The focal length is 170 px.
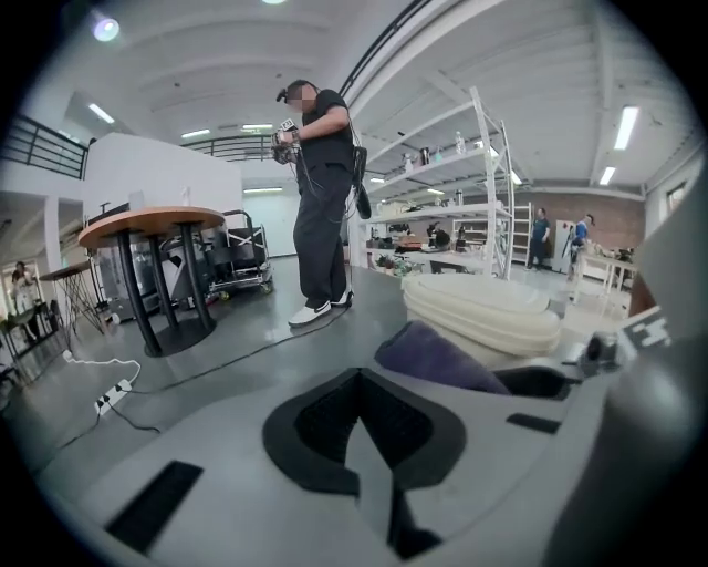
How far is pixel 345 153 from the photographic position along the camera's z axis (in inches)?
33.44

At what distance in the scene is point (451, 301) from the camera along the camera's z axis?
0.229 m

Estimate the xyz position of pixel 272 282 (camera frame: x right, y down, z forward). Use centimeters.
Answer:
(-109.1, -2.8, 205.5)

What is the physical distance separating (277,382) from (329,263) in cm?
69.9

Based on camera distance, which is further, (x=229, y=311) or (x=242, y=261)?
(x=242, y=261)

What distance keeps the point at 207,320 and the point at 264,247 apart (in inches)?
59.95

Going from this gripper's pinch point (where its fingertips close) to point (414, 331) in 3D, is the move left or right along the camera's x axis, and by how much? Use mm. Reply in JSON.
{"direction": "right", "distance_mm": 41}

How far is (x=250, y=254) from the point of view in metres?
1.387

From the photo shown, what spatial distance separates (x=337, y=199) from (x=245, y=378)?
1.009 m

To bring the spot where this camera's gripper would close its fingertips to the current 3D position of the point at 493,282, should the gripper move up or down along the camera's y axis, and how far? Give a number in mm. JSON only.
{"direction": "up", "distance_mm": 58}

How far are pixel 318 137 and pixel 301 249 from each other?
686mm

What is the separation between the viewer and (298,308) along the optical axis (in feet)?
4.078

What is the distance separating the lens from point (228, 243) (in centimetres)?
189.2

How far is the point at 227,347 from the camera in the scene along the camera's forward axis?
2.475 feet

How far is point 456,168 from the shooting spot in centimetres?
122.0

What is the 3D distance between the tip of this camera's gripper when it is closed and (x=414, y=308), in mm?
211

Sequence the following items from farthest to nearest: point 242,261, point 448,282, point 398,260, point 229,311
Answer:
point 398,260, point 242,261, point 229,311, point 448,282

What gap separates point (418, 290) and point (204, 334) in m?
1.273

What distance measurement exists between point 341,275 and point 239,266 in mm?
1793

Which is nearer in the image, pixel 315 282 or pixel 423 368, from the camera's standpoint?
pixel 423 368

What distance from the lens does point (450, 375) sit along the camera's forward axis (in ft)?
0.370

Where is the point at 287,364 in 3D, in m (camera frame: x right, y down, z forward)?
(-0.302, 0.349, 0.660)

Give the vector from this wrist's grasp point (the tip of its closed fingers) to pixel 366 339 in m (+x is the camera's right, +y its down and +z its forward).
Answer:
(0.047, 0.228, 0.729)

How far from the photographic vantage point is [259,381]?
1.816ft

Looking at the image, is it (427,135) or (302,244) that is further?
(427,135)

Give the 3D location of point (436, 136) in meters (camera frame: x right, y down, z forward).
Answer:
(0.825, -1.527, 1.281)

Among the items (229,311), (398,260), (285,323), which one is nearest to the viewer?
(285,323)
